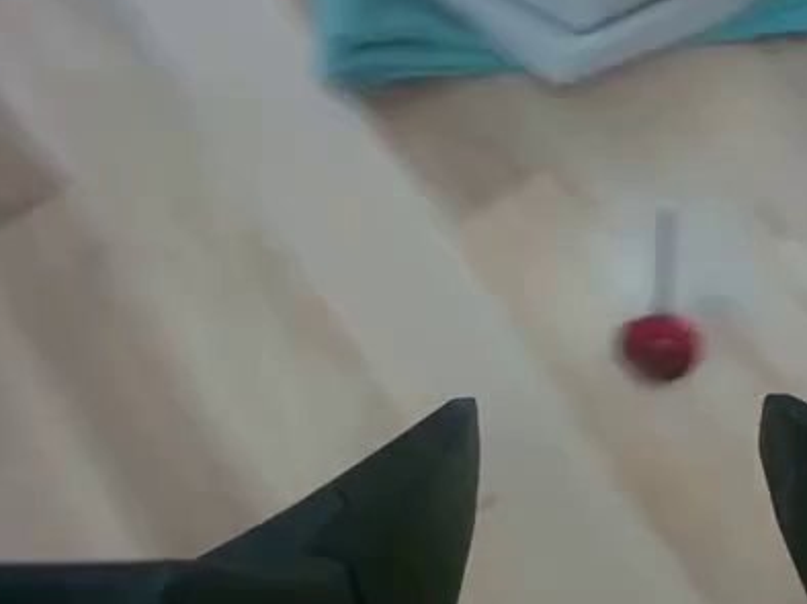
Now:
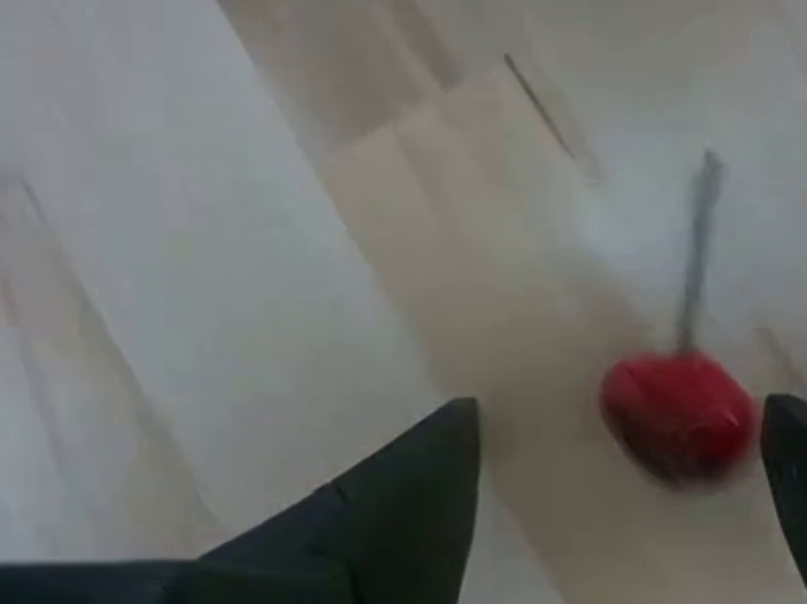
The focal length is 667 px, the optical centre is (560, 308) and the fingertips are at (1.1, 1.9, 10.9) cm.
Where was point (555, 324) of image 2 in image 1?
[588, 306]
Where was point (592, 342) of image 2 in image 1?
[609, 313]
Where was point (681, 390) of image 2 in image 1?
[661, 332]
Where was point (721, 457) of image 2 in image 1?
[686, 364]
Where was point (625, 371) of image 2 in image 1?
[629, 326]
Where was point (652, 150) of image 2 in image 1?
[633, 208]
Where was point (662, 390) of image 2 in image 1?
[651, 333]
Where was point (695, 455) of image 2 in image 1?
[673, 366]
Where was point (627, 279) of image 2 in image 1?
[625, 278]
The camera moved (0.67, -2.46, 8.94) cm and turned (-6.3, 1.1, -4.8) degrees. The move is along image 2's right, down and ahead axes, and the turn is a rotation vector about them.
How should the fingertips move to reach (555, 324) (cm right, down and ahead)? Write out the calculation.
Same point in image 1: (588, 306)
Lens distortion: small
Corrected for the turn = (588, 306) rotated by (6.3, -1.1, 4.8) degrees = (578, 234)
Disparity in y = 234 - 324 = -90 px
Pixels from centre = 234 - 308 = -74 px
Depth = (focal length × move down - pixels from centre × move ahead) / disparity = (667 × (-2.46) - (-74) × 8.94) / (-90) = (-1640.82 - (-661.56)) / (-90) = -979.26 / (-90) = 10.9 cm
Right of the camera = (x - centre x) × depth / focal length = (555 - 560) × 10.9 / 667 = -0.1 cm
Down from the camera = (y - centre y) × depth / focal length = (324 - 308) × 10.9 / 667 = 0.3 cm
From the fingertips = (right, down, depth) - fingertips = (-0.1, 0.3, 10.9) - (1.1, 1.9, 10.9) = (-1.2, -1.6, 0.0) cm
Between the fingers? maybe
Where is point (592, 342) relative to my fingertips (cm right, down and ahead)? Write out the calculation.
Same point in image 1: (609, 313)
Lens distortion: small
Corrected for the turn = (609, 313) rotated by (6.3, -1.1, 4.8) degrees = (599, 243)
Disparity in y = 243 - 342 = -99 px
Pixels from centre = 243 - 308 = -65 px
Depth = (focal length × move down - pixels from centre × move ahead) / disparity = (667 × (-2.46) - (-65) × 8.94) / (-99) = (-1640.82 - (-581.1)) / (-99) = -1059.72 / (-99) = 10.7 cm
Right of the camera = (x - centre x) × depth / focal length = (592 - 560) × 10.7 / 667 = 0.5 cm
Down from the camera = (y - centre y) × depth / focal length = (342 - 308) × 10.7 / 667 = 0.5 cm
From the fingertips = (right, down, depth) - fingertips = (0.5, 0.5, 10.7) - (1.1, 1.9, 10.9) = (-0.6, -1.4, -0.2) cm
Between the fingers? maybe
